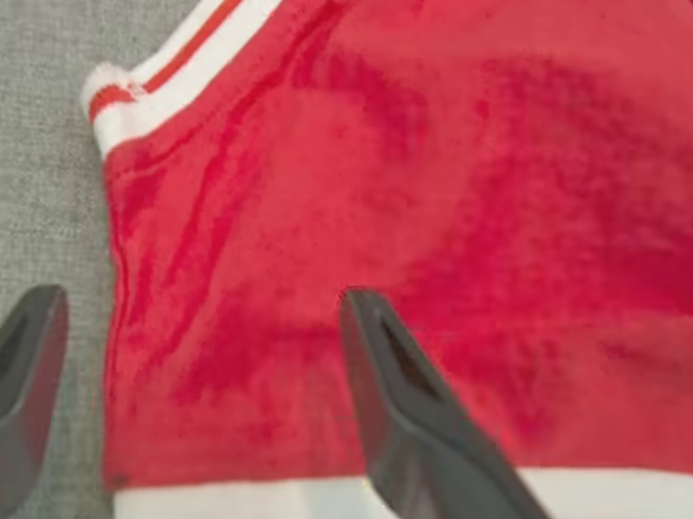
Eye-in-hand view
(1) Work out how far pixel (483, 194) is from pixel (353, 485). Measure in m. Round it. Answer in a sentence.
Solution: That's roughly 0.07 m.
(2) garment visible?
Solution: Yes.
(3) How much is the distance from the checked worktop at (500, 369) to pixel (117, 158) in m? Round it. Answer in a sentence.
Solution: I can't spot any checked worktop.
